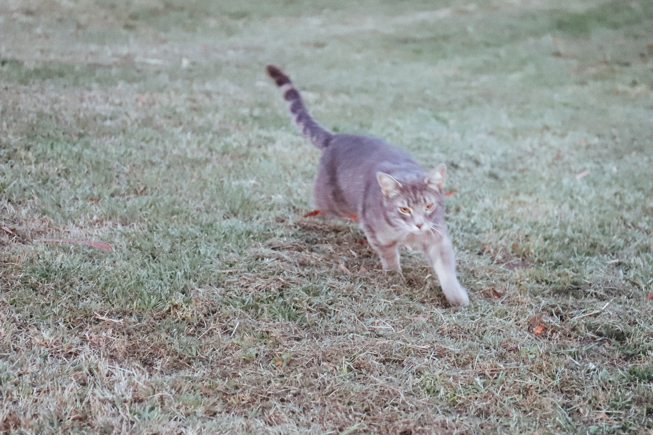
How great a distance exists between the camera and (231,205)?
170 inches

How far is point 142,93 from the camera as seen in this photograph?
268 inches

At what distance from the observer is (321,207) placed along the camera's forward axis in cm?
421

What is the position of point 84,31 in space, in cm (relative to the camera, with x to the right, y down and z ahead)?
(-320, -248, 940)

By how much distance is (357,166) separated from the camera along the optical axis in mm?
3814

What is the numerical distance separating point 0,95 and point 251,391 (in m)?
4.13

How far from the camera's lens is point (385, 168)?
11.8ft

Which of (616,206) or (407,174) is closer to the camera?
(407,174)

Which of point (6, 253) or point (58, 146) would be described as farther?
point (58, 146)

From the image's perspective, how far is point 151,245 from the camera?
3.71 metres

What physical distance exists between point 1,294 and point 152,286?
0.62 m

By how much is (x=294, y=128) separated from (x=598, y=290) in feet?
11.4

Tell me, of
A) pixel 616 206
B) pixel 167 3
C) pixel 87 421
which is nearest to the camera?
pixel 87 421

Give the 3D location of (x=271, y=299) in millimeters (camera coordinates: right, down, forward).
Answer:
(-251, 382, 3321)

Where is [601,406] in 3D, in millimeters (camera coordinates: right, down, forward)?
(1045, 719, 2629)

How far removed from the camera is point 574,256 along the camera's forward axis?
12.8 ft

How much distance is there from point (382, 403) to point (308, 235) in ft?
4.92

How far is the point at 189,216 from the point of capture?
411 centimetres

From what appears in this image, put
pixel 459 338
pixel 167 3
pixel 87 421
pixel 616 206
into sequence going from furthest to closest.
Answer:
pixel 167 3, pixel 616 206, pixel 459 338, pixel 87 421

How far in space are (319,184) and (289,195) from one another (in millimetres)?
507

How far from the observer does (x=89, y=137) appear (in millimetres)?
5232

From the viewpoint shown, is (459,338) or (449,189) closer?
(459,338)

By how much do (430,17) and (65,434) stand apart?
10571 millimetres
